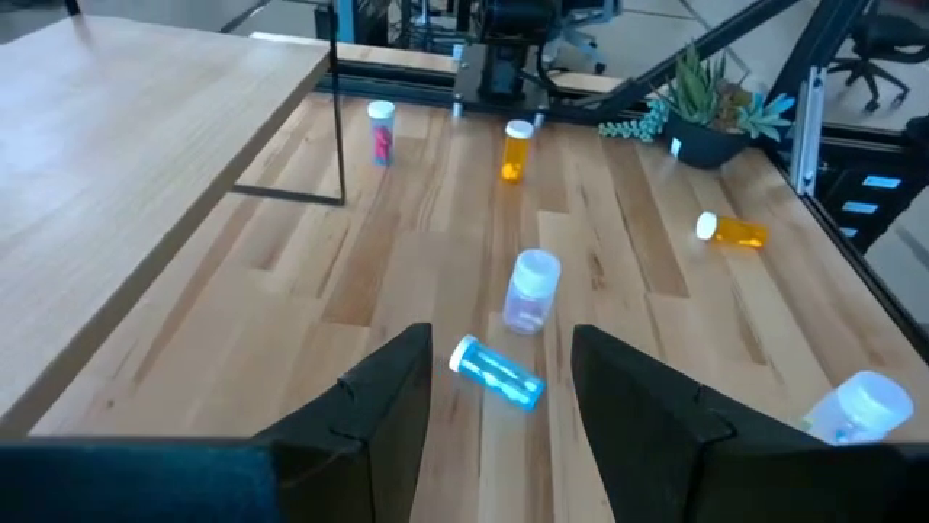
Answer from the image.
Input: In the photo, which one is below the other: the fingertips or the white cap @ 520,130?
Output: the fingertips
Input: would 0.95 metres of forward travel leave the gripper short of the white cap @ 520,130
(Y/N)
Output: N
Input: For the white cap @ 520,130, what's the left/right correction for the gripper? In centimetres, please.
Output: right 4.2 centimetres
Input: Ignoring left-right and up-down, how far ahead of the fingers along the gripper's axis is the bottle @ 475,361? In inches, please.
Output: 7.1 inches
